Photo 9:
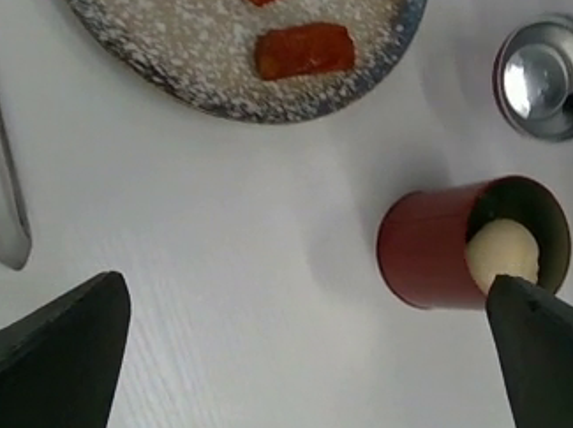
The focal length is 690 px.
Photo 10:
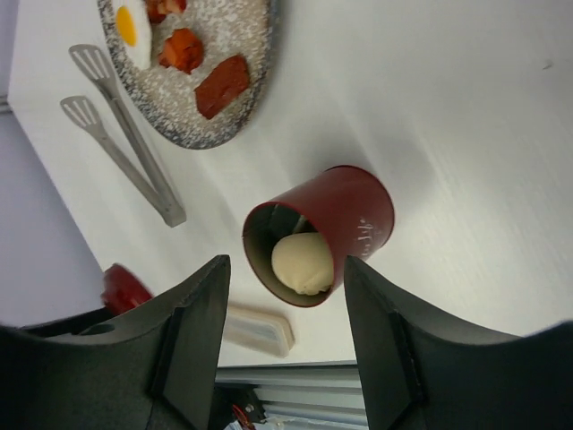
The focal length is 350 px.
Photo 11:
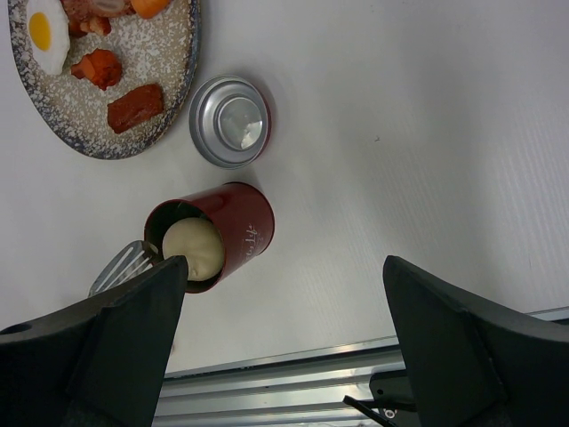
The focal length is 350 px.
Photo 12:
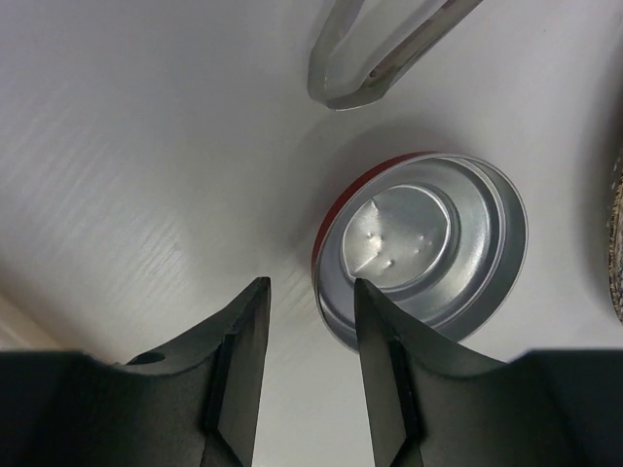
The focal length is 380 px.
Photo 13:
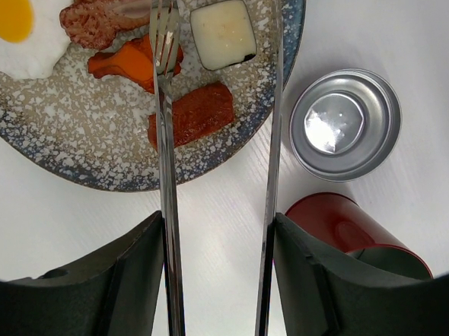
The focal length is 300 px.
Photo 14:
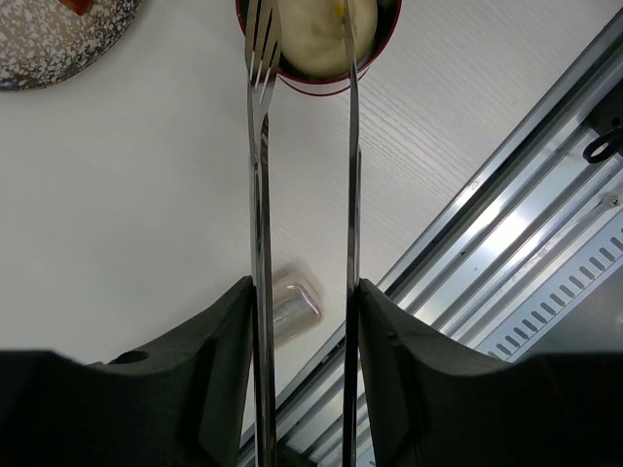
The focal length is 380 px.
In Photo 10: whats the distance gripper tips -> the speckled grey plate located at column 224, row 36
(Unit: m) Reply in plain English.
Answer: Close to 0.270 m.
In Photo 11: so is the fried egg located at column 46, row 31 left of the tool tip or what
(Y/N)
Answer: Y
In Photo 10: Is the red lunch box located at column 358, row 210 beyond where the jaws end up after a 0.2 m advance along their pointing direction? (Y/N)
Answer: N
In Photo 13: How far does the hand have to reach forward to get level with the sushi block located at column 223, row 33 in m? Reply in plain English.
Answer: 0.131 m along the approach axis.
